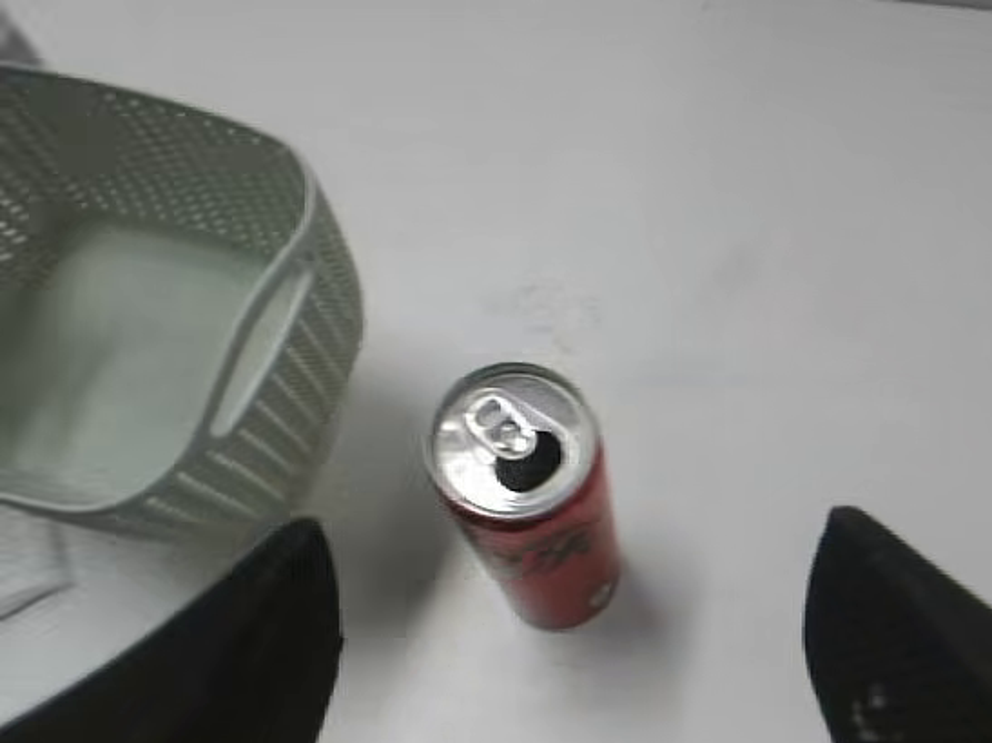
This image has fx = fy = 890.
Query: How far into the scene is the cola @ (x=530, y=493), counting from the camera? I need it in cm.
Result: 26.4cm, roughly.
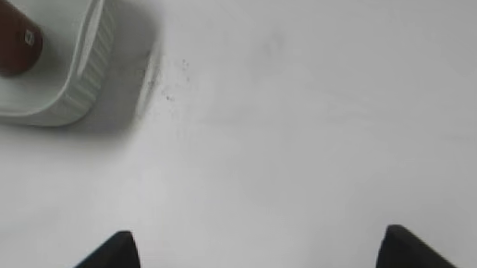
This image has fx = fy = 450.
Query: How far into the scene is the basket @ (x=93, y=54), counting from the camera? I need it in cm.
Result: 33.6cm, roughly.
